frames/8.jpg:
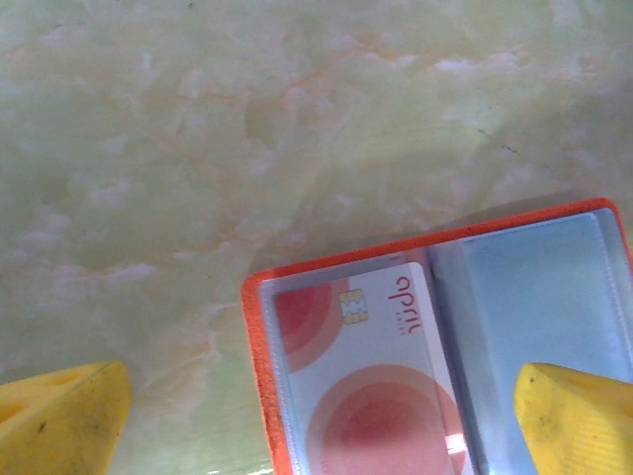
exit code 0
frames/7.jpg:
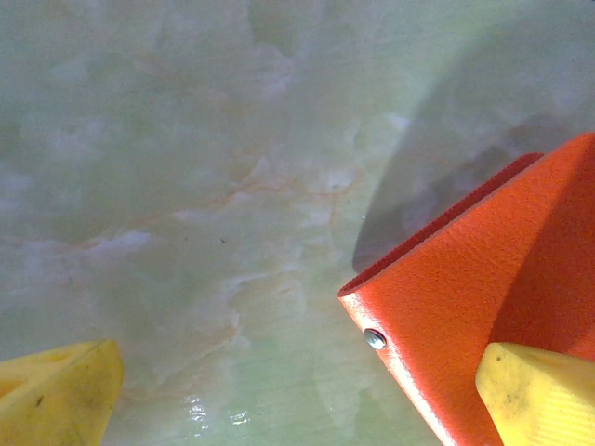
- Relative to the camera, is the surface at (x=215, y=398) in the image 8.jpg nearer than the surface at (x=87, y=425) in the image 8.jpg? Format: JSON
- {"estimate": false}
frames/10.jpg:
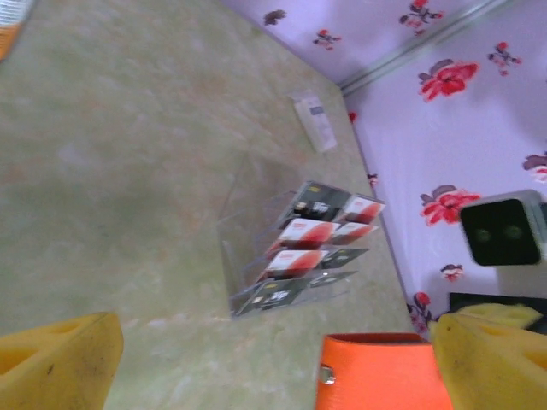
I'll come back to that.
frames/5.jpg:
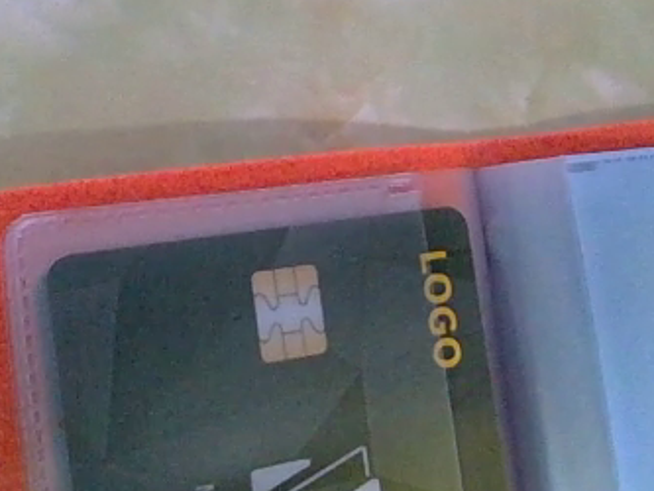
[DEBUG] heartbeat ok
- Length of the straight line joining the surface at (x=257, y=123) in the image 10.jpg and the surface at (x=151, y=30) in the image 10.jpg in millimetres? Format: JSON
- {"estimate_mm": 177}
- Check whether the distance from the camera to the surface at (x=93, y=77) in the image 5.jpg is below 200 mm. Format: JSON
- {"estimate": true}
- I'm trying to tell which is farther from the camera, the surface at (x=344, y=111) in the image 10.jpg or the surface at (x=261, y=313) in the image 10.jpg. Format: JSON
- {"estimate": "surface at (x=344, y=111) in the image 10.jpg"}
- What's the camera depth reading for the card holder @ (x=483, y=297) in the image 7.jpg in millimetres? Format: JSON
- {"estimate_mm": 88}
